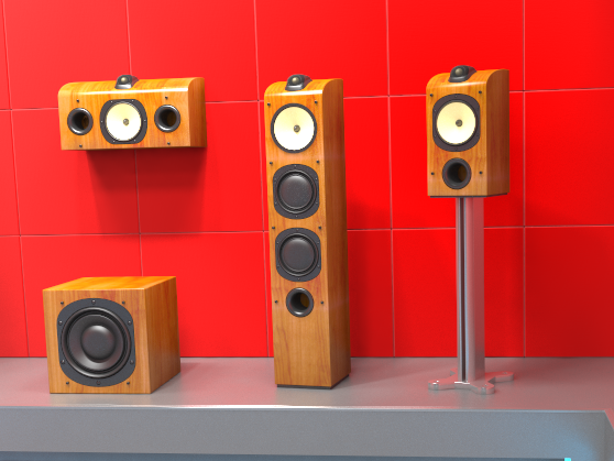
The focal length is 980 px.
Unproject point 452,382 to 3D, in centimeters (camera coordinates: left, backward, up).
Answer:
(-49, -321, -51)

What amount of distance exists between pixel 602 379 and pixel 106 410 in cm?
166

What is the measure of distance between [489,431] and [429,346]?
828 millimetres

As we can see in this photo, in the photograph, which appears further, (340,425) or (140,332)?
(140,332)

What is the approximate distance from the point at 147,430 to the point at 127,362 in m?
0.28

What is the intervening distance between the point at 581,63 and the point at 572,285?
82 centimetres

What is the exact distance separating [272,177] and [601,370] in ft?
4.43

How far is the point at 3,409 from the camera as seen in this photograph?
320 centimetres

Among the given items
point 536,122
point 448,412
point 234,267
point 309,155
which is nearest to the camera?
point 448,412

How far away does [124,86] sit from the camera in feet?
11.9

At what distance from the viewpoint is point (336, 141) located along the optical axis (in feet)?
10.9

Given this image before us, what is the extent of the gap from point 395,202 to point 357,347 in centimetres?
58

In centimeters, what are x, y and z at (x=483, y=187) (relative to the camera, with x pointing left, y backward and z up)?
(-56, -309, 14)

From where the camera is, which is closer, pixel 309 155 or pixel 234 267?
pixel 309 155

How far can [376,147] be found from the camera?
371cm

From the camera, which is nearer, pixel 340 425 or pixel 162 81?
pixel 340 425

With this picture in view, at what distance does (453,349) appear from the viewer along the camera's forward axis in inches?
146

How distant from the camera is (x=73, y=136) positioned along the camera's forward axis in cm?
367

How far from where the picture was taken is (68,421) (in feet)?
10.4

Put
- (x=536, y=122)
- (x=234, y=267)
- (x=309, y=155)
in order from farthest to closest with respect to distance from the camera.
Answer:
(x=234, y=267), (x=536, y=122), (x=309, y=155)

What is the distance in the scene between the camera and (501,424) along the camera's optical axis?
2920 millimetres

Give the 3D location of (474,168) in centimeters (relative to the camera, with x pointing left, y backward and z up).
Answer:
(-53, -310, 19)

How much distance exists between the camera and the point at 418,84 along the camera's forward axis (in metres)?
3.67
